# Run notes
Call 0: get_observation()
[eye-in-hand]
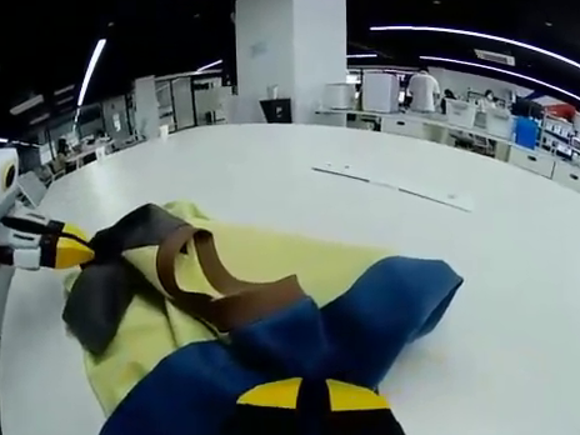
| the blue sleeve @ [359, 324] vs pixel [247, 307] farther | pixel [247, 307] |
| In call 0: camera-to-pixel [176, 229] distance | 0.215 m |
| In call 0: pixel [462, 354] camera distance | 0.124 m |
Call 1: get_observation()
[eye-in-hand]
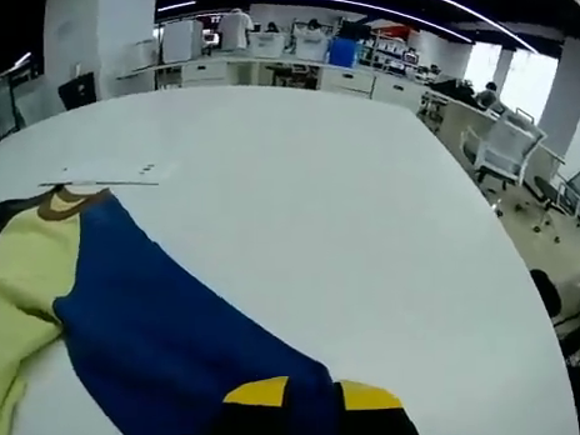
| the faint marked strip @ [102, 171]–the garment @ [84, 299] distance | 0.239 m |
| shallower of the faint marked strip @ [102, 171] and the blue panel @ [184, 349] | the blue panel |
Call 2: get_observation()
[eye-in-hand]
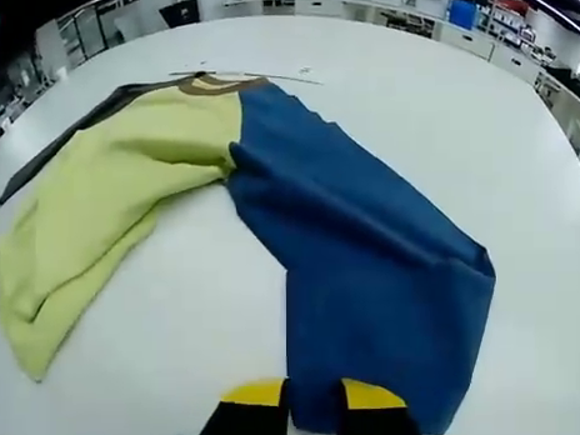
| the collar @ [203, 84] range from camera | 0.315 m |
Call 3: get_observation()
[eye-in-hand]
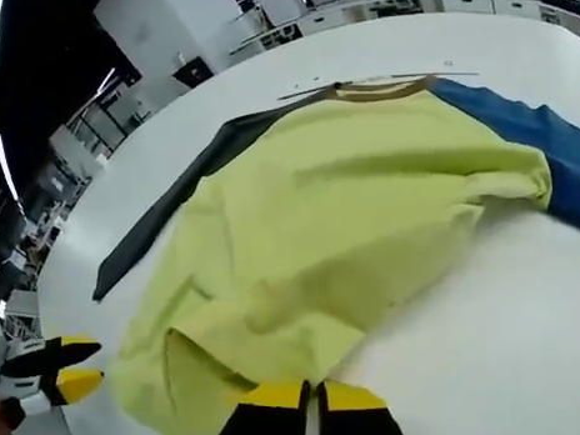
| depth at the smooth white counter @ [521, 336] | 0.077 m |
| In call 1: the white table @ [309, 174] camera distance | 0.316 m |
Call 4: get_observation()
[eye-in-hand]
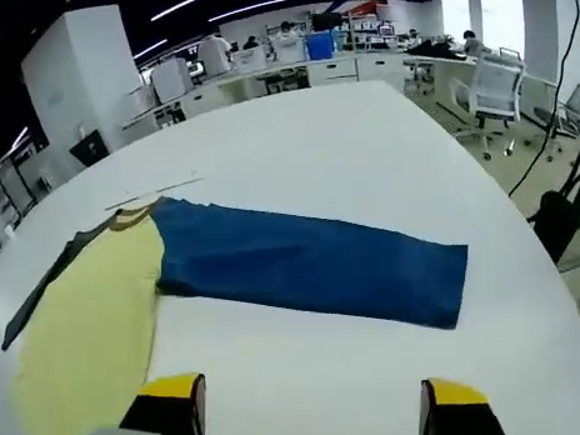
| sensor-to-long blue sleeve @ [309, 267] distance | 0.246 m |
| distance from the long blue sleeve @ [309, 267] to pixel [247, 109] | 0.760 m |
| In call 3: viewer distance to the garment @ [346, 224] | 0.161 m |
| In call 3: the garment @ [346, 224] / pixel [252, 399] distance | 0.114 m |
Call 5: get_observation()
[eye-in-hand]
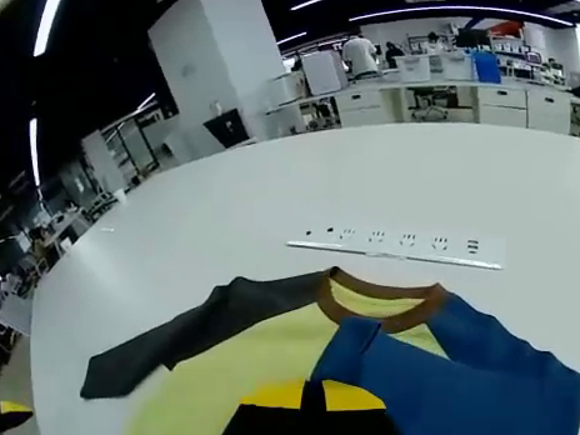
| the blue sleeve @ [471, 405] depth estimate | 0.115 m |
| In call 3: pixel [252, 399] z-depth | 0.076 m |
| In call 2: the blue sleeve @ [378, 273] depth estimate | 0.142 m |
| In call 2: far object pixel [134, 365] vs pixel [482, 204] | pixel [482, 204] |
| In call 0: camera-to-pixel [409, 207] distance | 0.328 m |
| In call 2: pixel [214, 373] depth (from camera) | 0.115 m |
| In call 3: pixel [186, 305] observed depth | 0.188 m |
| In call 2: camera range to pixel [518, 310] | 0.119 m |
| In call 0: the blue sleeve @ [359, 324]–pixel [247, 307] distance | 0.061 m |
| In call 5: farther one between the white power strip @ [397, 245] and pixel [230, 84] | pixel [230, 84] |
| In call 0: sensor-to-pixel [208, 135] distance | 1.186 m |
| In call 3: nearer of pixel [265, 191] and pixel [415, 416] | pixel [415, 416] |
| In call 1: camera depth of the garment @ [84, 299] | 0.153 m |
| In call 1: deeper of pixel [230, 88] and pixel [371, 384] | pixel [230, 88] |
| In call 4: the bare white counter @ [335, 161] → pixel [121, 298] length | 0.362 m |
